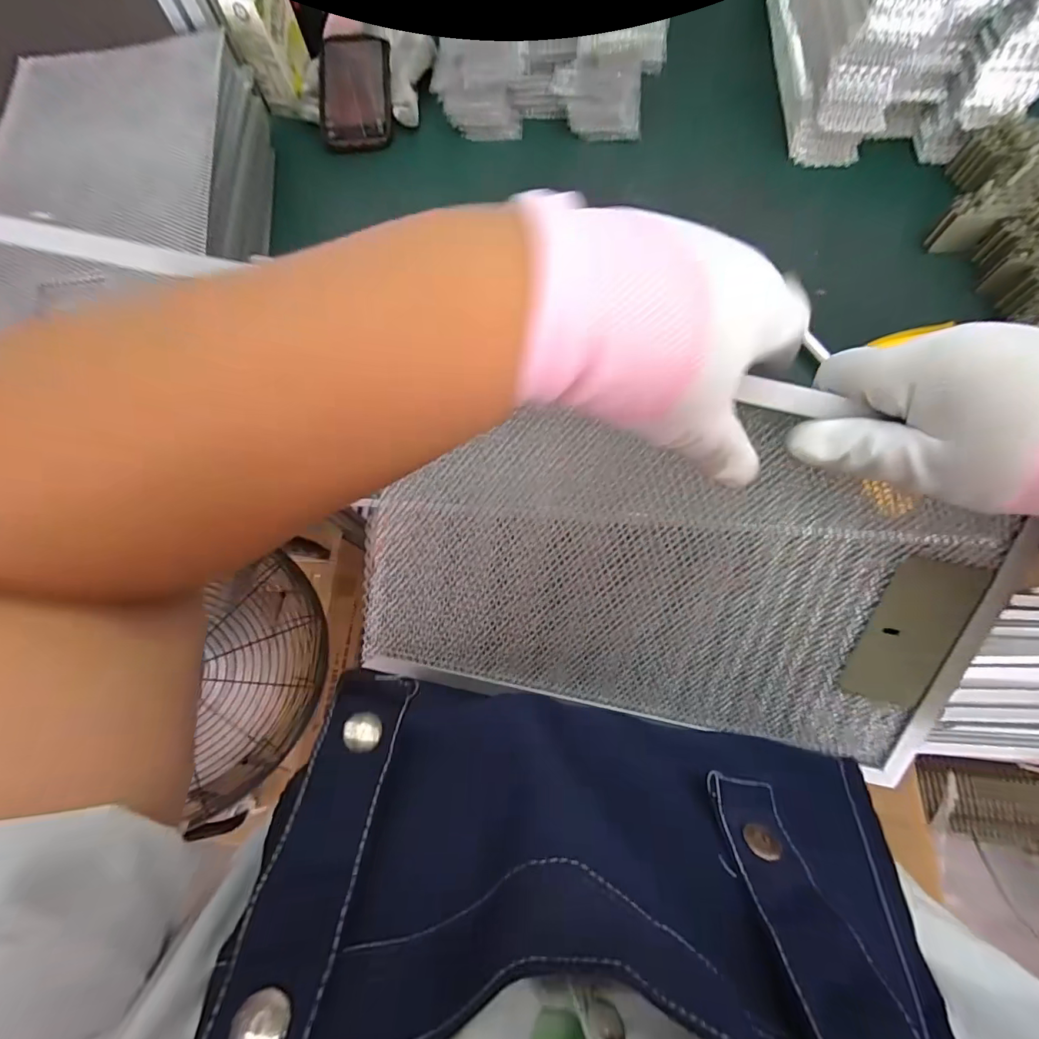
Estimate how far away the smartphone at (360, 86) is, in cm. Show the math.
Opposite edges: (353, 35), (357, 152)
True size across the line of sight ~ 14.2 cm
Apparent size = sqrt((357 - 353)**2 + (152 - 35)**2) = 117 px
Focal length ~ 470 px
Distance = focal length * true size / apparent size = 470 * 14.2 / 117 = 57.0 cm
